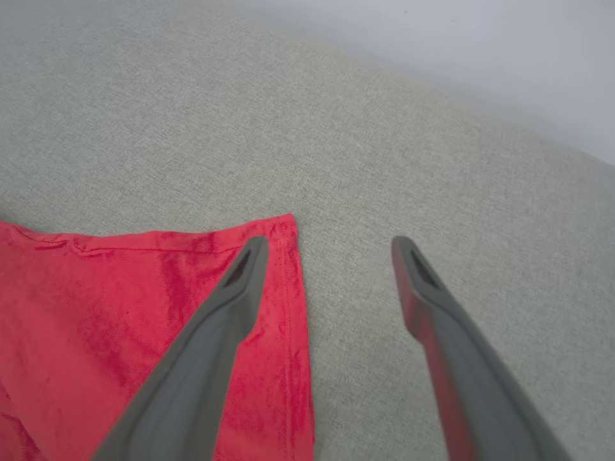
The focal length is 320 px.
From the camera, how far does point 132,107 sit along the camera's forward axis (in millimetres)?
315

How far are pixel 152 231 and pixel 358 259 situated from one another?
0.554 ft

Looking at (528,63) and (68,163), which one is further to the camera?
(528,63)

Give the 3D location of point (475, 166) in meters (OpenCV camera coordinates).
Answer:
(0.164, -0.064, 0.297)

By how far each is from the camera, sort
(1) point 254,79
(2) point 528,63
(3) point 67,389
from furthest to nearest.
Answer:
(2) point 528,63 → (1) point 254,79 → (3) point 67,389

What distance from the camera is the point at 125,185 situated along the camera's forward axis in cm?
28.2

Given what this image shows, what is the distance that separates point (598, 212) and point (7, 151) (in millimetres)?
572

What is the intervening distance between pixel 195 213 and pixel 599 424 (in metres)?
0.361

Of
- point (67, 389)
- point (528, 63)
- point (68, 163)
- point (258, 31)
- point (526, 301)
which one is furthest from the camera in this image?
point (528, 63)

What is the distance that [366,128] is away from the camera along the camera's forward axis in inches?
12.22

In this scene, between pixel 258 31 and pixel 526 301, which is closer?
pixel 526 301

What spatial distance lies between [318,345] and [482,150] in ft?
0.818

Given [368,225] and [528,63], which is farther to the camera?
[528,63]

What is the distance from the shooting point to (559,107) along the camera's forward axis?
17.48 inches

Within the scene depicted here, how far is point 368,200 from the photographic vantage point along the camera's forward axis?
0.276 m

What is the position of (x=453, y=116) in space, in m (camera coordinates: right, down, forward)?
(0.157, -0.124, 0.327)

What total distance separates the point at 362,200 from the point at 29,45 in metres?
0.419

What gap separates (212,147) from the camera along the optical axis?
0.973 ft

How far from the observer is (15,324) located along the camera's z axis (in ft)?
0.732

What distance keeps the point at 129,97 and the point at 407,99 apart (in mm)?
290

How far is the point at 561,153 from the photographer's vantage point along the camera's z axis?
1.045 feet

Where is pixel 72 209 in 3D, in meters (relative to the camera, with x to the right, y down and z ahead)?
(-0.201, -0.018, 0.274)

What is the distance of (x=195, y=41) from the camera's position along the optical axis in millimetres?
361
